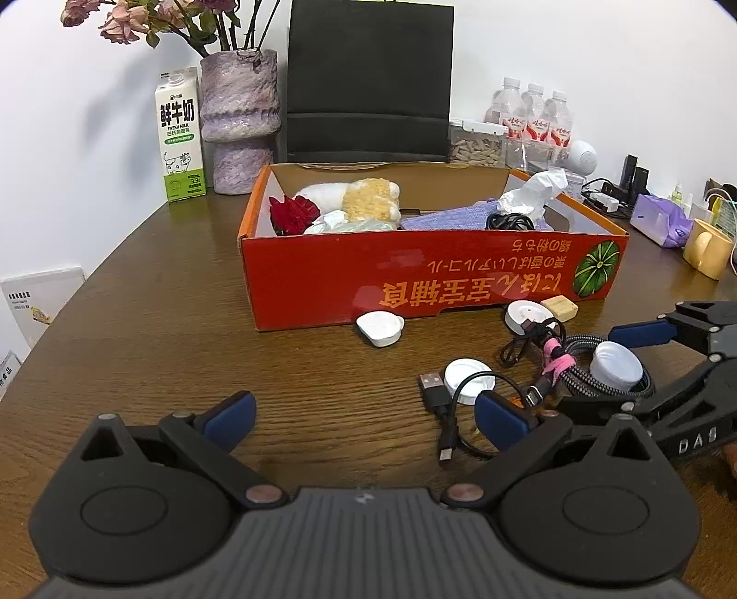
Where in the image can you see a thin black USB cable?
(445, 415)

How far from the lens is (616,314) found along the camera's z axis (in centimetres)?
26.7

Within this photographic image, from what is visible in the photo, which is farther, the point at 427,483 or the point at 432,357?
the point at 432,357

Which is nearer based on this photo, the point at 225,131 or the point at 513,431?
the point at 513,431

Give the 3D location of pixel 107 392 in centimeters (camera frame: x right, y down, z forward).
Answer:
(-17.4, 5.7, 17.9)

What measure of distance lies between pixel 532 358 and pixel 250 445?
7.41 inches

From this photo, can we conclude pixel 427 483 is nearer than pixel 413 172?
Yes

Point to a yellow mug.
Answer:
(707,249)

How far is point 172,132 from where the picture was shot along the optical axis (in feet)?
1.472

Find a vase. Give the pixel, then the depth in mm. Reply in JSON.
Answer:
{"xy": [240, 120], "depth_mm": 439}

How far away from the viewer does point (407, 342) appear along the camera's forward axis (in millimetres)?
232

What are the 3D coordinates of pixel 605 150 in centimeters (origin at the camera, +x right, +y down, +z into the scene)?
(59.2, -38.9, 63.1)

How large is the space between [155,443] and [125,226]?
0.752 metres

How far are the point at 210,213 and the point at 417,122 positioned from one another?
0.346 m

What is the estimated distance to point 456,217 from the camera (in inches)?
12.36

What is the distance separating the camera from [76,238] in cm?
60.6

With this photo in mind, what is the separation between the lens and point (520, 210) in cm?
27.7

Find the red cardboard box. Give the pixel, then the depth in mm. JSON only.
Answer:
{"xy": [433, 277], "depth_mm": 230}

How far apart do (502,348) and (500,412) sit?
12.0cm

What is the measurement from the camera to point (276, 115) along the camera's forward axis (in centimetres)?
48.2

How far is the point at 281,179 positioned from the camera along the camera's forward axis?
1.263 ft
